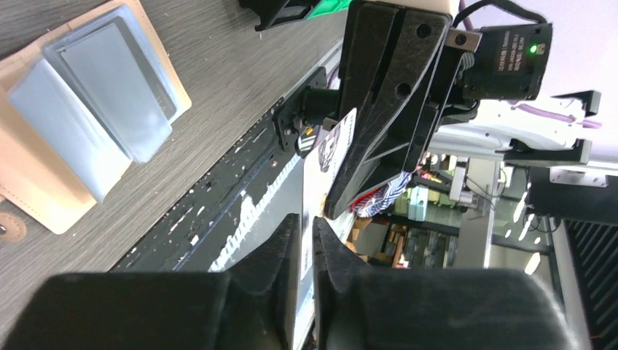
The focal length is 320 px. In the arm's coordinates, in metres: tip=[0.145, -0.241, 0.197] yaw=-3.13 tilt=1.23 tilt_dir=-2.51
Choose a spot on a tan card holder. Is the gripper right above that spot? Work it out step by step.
Tan card holder: pixel (41, 186)
Going straight down, the gripper lands at: (79, 174)
Offset right in the picture ≈ -0.018 m
Offset up in the picture ≈ -0.005 m
Picture right, in the arm's axes = (cos(yaw), sin(yaw)) = (cos(-3.13), sin(-3.13)) = (-1.000, -0.012)
Picture up, in the arm's axes = (-sin(yaw), cos(yaw)) = (0.012, -1.000)
Move = offset right × picture right + offset up × picture up = -0.018 × (-1.000, -0.012) + (-0.005) × (0.012, -1.000) = (0.018, 0.005) m
Target = tip + move = (0.145, -0.241) + (0.018, 0.005) = (0.163, -0.236) m
Length of the move = √(0.018² + 0.005²) = 0.019 m
Lined up (within 0.02 m)? 0.019 < 0.02, so yes
